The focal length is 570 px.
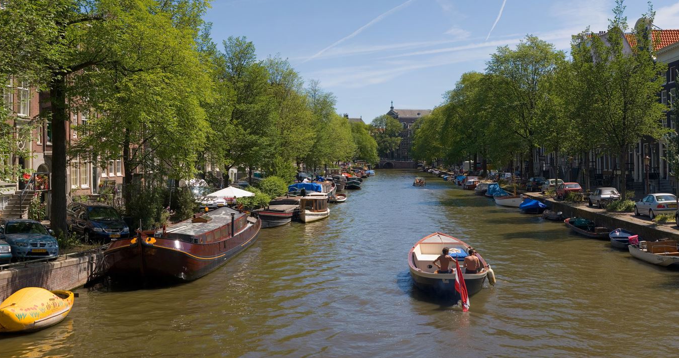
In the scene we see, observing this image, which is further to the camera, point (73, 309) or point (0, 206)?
point (0, 206)

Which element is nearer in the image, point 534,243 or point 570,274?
point 570,274

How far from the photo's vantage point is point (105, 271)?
2243cm

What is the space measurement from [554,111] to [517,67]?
35.0 feet

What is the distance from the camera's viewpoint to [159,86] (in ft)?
80.6

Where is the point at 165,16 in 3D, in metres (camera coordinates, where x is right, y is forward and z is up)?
(-8.35, 27.49, 7.80)

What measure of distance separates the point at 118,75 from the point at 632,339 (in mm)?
21181

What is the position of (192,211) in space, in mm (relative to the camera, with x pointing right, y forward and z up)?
(-9314, 36434, -2068)

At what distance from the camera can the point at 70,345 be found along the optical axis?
626 inches

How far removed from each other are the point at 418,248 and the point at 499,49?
49.4 metres

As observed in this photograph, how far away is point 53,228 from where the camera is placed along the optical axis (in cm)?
2439

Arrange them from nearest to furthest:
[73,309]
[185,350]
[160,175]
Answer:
[185,350]
[73,309]
[160,175]

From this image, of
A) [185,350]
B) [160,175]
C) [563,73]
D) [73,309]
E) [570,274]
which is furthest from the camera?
[563,73]

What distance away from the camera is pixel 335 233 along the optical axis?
38.9 metres

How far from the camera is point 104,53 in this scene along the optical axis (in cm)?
2340

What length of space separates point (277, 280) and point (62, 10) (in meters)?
13.3

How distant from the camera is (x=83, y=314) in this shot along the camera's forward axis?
739 inches

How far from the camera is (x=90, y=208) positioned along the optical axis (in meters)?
28.8

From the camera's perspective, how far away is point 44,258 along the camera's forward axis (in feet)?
61.9

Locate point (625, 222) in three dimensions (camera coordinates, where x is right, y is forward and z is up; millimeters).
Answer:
(16273, 31659, -2488)

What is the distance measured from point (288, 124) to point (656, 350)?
5603 cm

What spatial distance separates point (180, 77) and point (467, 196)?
5016 cm

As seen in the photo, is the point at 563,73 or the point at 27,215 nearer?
the point at 27,215
